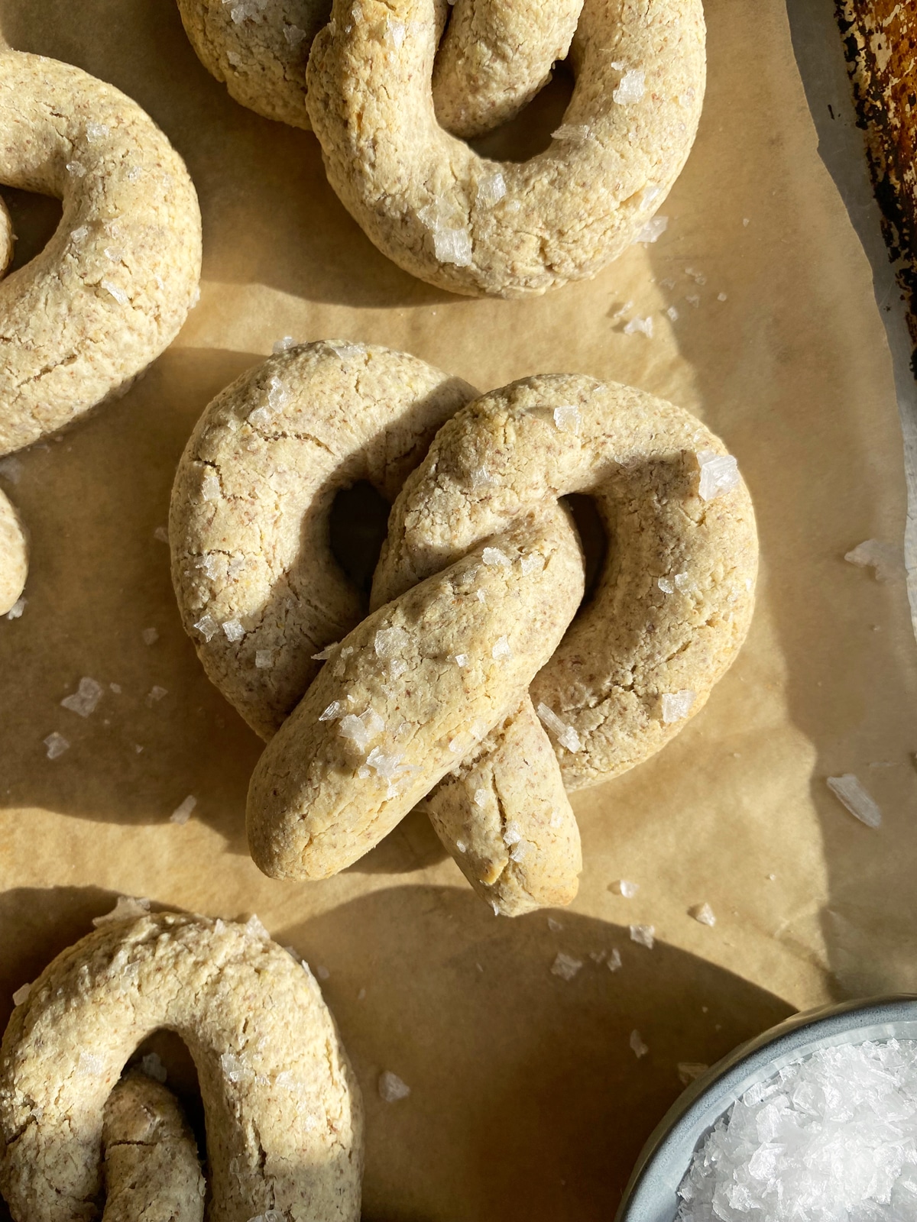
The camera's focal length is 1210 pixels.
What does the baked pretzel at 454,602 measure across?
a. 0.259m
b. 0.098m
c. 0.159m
b. 0.098m
